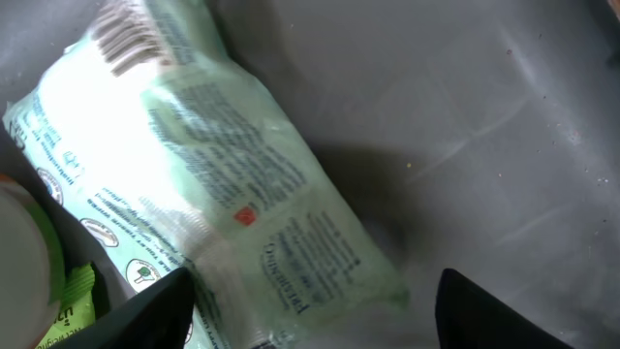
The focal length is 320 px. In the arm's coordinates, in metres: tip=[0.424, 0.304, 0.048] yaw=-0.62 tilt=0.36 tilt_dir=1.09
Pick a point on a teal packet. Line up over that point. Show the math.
Teal packet: at (167, 150)
Spot straight below the gripper: (308, 286)
Gap right in the picture ≈ -0.038 m
Gap up in the picture ≈ 0.042 m
Picture right, in the arm's axes = (cos(yaw), sin(yaw)) = (cos(-0.62), sin(-0.62)) = (0.814, -0.581)
Picture up, in the arm's axes = (-sin(yaw), cos(yaw)) = (0.581, 0.814)
Move = gap right × picture right + gap up × picture up = -0.038 × (0.814, -0.581) + 0.042 × (0.581, 0.814) = (-0.007, 0.056) m
Goal = tip + move = (0.424, 0.304) + (-0.007, 0.056) = (0.417, 0.360) m
Distance to move = √((-0.007)² + 0.056²) = 0.056 m
Lined up before the move (within 0.02 m)? 0.056 ≥ 0.02, so no
